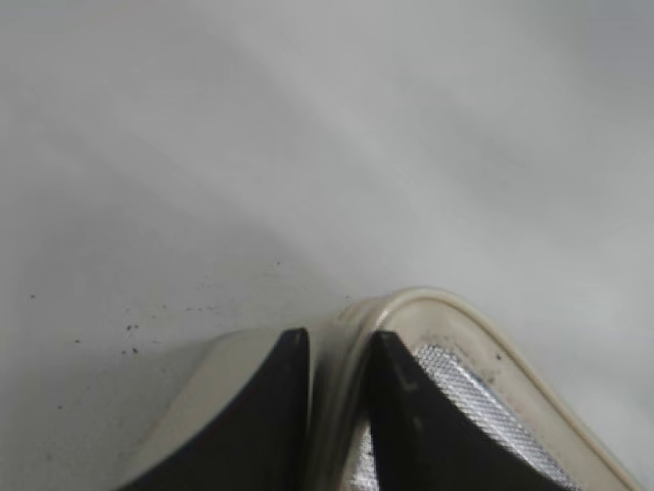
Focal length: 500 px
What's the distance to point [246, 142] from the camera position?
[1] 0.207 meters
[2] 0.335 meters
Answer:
1
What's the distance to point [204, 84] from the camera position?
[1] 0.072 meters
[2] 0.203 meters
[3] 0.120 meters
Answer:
2
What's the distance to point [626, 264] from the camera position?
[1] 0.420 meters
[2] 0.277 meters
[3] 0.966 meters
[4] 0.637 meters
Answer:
2
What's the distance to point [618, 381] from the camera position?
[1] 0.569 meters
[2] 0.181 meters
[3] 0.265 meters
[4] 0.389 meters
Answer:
3
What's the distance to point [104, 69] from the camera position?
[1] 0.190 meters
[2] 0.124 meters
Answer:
1
